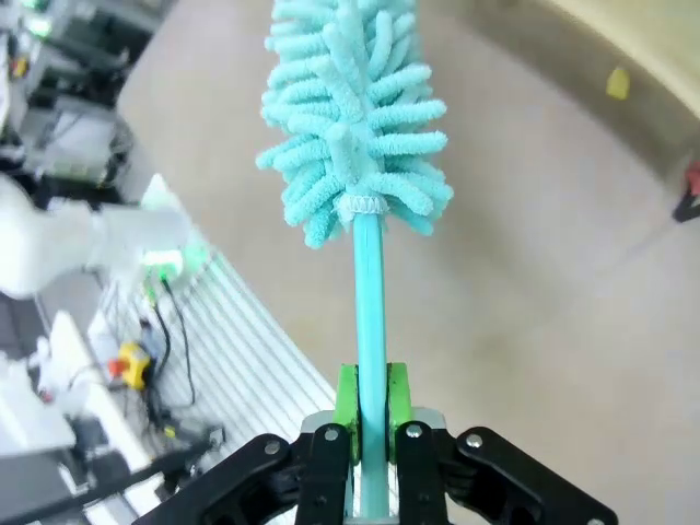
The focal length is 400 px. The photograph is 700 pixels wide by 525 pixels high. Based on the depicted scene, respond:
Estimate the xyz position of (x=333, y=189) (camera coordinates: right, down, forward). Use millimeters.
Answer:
(-6, -28, 136)

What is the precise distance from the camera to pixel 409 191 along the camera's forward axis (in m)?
0.130

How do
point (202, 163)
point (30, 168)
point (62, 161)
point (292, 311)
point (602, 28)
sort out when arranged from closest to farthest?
point (602, 28) → point (292, 311) → point (202, 163) → point (30, 168) → point (62, 161)

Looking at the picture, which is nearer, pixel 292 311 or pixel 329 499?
pixel 329 499

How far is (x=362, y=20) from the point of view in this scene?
137 mm

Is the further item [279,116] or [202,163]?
[202,163]

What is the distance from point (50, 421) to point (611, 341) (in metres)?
0.964

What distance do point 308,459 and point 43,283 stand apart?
547 mm

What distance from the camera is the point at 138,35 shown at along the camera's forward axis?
1654 millimetres

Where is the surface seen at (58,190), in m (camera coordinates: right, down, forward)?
(-1.582, -0.437, 1.713)

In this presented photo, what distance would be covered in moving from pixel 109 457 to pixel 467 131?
3.013ft

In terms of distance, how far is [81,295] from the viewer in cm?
205.1

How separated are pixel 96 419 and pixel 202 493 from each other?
912 millimetres

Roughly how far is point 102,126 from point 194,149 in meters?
1.823

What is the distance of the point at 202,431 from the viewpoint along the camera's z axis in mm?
700

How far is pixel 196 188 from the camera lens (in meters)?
0.528

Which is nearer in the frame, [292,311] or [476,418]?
[476,418]

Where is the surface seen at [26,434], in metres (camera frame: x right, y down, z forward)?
(-0.641, 0.325, 0.547)

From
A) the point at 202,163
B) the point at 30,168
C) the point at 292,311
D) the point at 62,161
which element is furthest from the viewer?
the point at 62,161

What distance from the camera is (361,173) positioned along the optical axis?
0.131 metres

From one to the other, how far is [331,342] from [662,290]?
1.171 feet

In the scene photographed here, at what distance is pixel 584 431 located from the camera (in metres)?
0.326

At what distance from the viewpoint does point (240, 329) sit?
681 mm
